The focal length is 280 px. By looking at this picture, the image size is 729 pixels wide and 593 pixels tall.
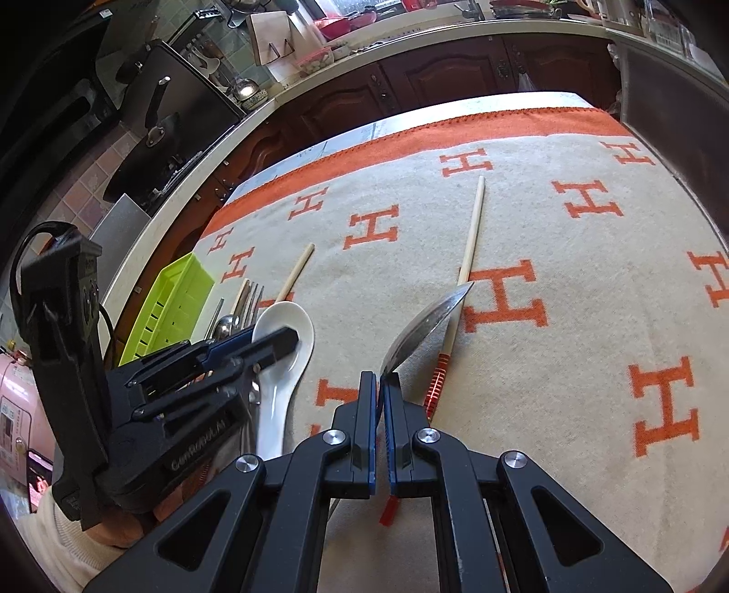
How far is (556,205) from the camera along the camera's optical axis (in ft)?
0.521

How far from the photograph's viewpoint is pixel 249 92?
2.345 feet

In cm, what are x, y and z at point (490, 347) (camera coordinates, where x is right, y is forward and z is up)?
(5.8, 13.5, -1.8)

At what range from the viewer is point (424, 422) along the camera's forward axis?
0.090m

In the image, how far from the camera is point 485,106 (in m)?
0.286

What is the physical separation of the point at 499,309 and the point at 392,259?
3.32 inches

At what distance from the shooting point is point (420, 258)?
18.3 cm

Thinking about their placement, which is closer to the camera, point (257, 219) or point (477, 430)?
point (477, 430)

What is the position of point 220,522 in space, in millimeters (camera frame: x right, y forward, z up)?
(-36, 43, -48)

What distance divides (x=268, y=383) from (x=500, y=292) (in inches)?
6.38

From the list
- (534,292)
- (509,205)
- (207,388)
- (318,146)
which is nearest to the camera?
(207,388)

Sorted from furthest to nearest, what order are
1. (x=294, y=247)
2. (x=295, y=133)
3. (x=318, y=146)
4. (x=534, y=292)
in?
(x=295, y=133)
(x=318, y=146)
(x=294, y=247)
(x=534, y=292)

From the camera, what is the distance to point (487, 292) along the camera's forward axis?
0.151 meters

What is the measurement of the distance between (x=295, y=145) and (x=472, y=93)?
593mm

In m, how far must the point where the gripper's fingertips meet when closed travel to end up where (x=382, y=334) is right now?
0.044

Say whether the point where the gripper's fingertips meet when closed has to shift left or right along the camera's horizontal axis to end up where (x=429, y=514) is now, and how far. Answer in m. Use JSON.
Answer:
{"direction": "right", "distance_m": 0.023}

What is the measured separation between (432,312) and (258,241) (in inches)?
10.08

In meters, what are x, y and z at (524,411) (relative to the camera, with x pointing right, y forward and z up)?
(0.068, 0.111, -0.045)

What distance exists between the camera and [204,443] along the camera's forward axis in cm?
9.3

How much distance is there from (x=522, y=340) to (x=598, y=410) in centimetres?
5.5

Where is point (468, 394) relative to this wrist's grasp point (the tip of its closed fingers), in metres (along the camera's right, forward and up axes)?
(0.043, -0.002, -0.003)

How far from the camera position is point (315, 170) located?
0.343m

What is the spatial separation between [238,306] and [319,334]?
0.111 metres

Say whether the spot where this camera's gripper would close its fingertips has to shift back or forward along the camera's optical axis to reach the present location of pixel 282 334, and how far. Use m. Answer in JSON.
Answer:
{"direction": "forward", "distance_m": 0.041}

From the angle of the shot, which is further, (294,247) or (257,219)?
(257,219)

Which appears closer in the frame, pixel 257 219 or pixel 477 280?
pixel 477 280

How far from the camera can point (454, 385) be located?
0.436ft
